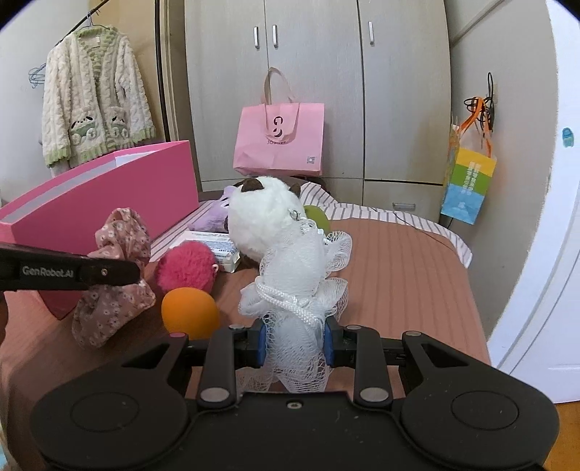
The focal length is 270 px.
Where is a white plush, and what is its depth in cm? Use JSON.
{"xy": [258, 215], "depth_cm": 21.6}
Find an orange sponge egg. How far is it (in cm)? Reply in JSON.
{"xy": [190, 311], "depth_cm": 16.3}
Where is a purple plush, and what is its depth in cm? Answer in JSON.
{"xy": [212, 220], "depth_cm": 30.0}
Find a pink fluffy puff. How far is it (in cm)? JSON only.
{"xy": [188, 265], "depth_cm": 20.7}
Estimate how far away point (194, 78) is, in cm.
87.0
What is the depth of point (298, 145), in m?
0.84
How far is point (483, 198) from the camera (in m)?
0.54
